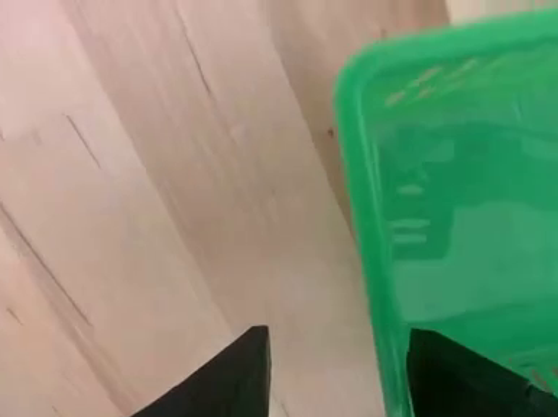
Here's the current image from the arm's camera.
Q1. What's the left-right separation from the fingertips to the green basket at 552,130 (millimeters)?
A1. Something like 59 mm right.

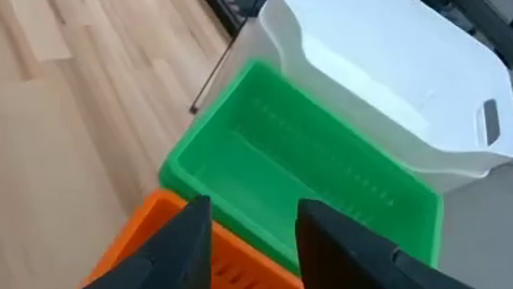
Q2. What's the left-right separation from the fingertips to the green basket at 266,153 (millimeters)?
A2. Something like 23 mm right.

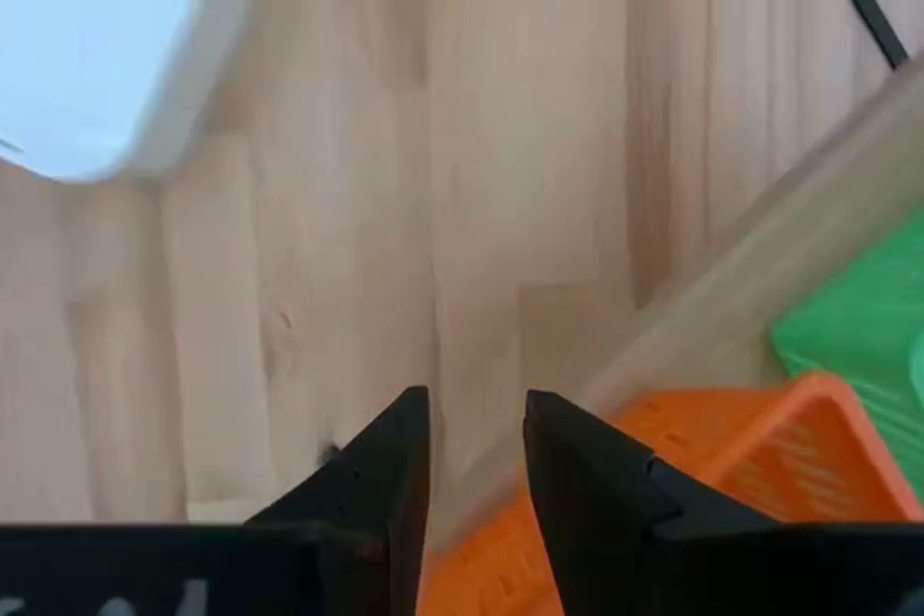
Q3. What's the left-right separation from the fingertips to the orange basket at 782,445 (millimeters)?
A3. Something like 67 mm right.

